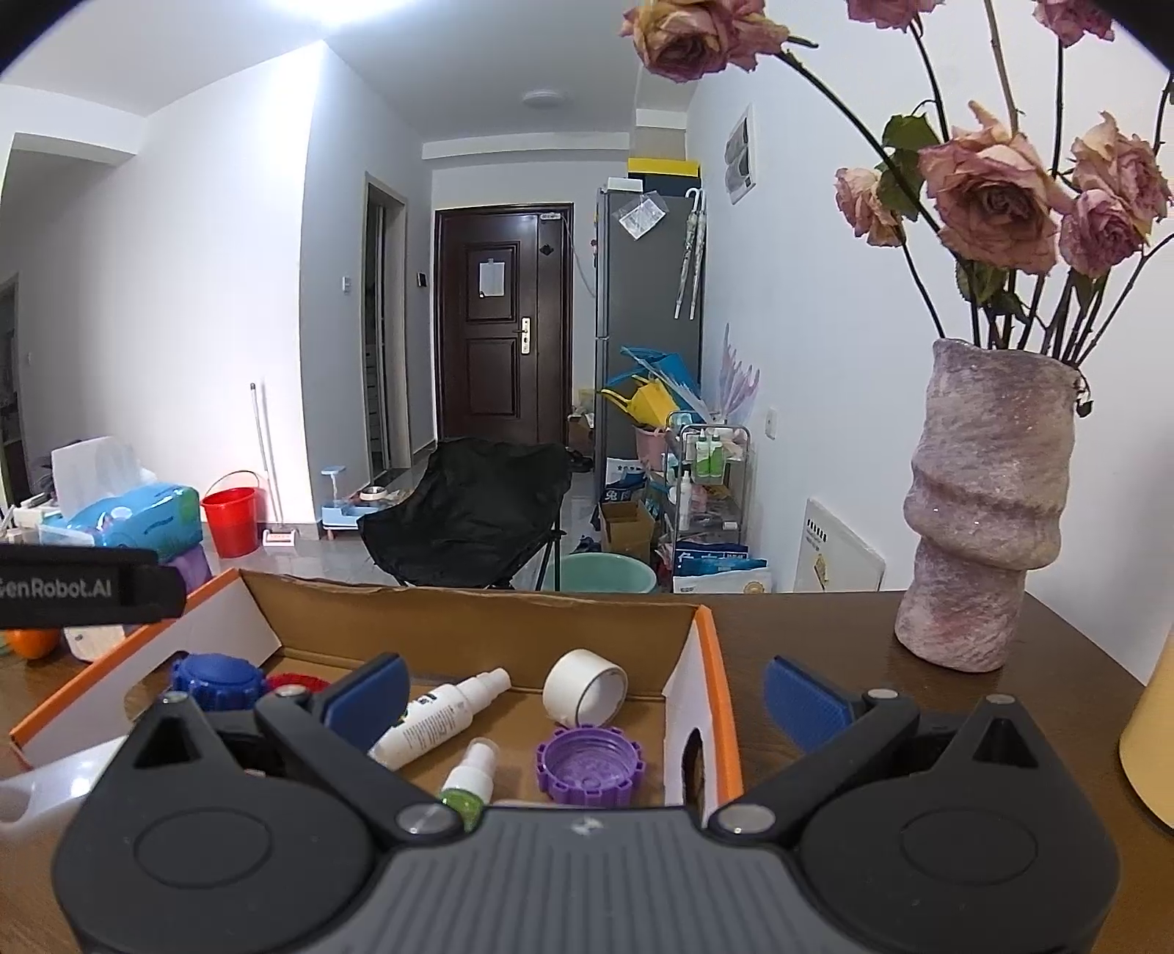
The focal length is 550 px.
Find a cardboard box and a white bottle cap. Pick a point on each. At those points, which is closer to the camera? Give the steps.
Cardboard box: pixel (629, 525), depth ≈ 216.9 cm
White bottle cap: pixel (585, 690), depth ≈ 28.3 cm
Comparison: 28.3 < 216.9
Answer: white bottle cap
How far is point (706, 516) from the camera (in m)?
1.956
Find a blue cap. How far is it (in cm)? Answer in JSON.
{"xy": [218, 680], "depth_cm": 20.6}
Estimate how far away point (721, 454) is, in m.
1.779
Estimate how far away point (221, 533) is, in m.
2.295
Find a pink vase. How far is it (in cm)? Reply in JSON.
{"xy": [988, 494], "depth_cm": 29.3}
